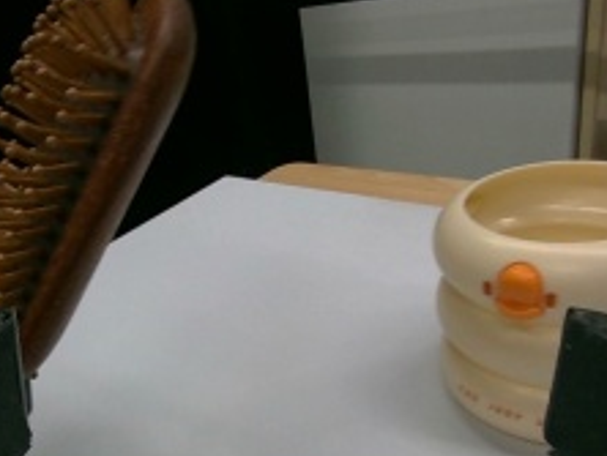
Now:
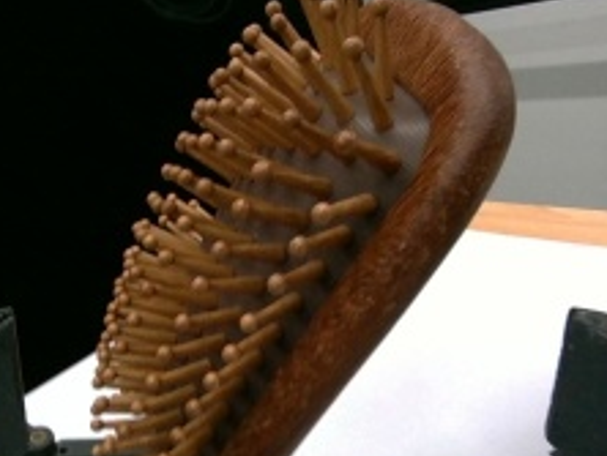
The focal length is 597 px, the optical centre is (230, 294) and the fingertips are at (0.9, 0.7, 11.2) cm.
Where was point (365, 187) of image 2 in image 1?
[110, 89]
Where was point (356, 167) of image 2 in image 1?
[107, 77]
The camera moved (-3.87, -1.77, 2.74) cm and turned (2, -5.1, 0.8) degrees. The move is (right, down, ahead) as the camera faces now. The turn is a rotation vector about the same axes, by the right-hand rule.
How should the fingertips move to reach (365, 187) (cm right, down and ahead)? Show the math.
Match in image 1: (110, 89)
Lens distortion: small
Corrected for the turn = (110, 89) rotated by (-2, 5.1, -0.8) degrees = (163, 116)
Parallax in x = 163 - 365 = -202 px
Pixels from centre = 163 - 230 = -67 px
Depth = (focal length * move right - pixels from centre * move ahead) / parallax = (597 * (-3.87) - (-67) * 2.74) / (-202) = (-2310.39 - (-183.58)) / (-202) = -2126.81 / (-202) = 10.5 cm
Right of the camera = (x - centre x) * depth / focal length = (365 - 230) * 10.5 / 597 = 2.4 cm
Down from the camera = (y - centre y) * depth / focal length = (187 - 294) * 10.5 / 597 = -1.9 cm
Offset = (right, down, depth) - fingertips = (2.4, -1.9, 10.5) - (0.9, 0.7, 11.2) = (1.5, -2.6, -0.7) cm
Would the fingertips close on that exact spot? no
